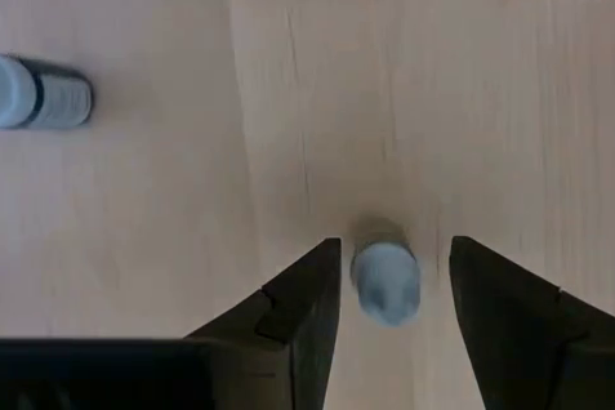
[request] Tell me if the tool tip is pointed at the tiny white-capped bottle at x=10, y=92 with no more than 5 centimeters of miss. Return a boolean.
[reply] false
